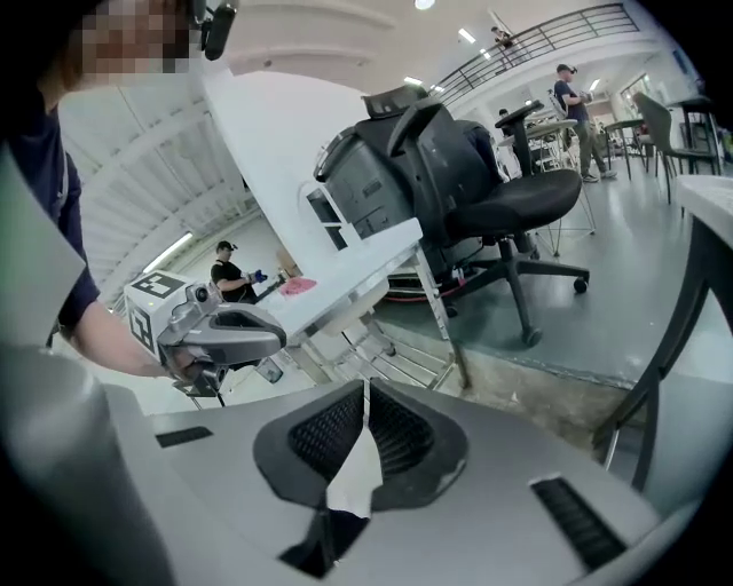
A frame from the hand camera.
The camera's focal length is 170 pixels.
Q1. Is it pixel column 494, row 324 or pixel column 250, row 385 that's farther from the camera? Answer in JSON.
A1. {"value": "pixel column 250, row 385"}

Q2. Depth estimate for pixel column 291, row 218, please. Measure in centimeters. Answer in JSON.
A2. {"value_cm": 92.2}

Q3. What depth does the camera see pixel column 298, row 375 at? Measure in centimeters. Answer in JSON.
A3. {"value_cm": 165.3}

Q4. Could you estimate how far pixel column 292, row 187 is from the camera? Measure in centimeters. Answer in JSON.
A4. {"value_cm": 90.2}

Q5. How far off is pixel column 332, row 394 from whoever took this picture? Measure in centimeters. Answer in JSON.
A5. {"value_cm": 8.5}

Q6. Depth to pixel column 343, row 280, please. Measure in centimeters. Answer in JSON.
A6. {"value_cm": 36.2}

Q7. How much distance lies between pixel column 343, row 280 and pixel column 292, row 187, point to point? Measure in centimeters. Answer in JSON.
A7. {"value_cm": 91.8}

